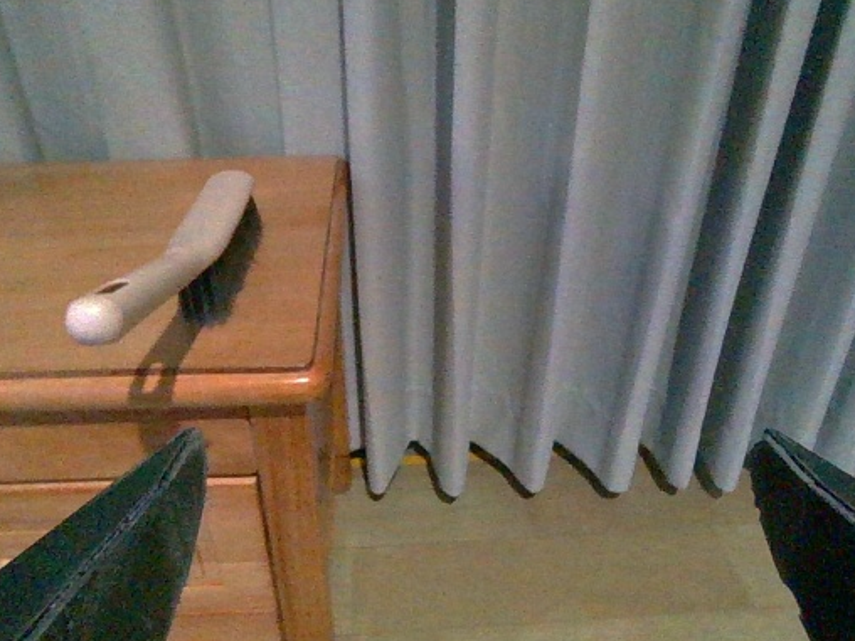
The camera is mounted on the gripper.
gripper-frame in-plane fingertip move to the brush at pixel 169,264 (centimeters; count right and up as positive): [-14, -9]
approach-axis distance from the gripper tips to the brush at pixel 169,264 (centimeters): 25
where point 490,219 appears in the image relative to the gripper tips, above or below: above
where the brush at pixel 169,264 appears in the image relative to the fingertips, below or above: above
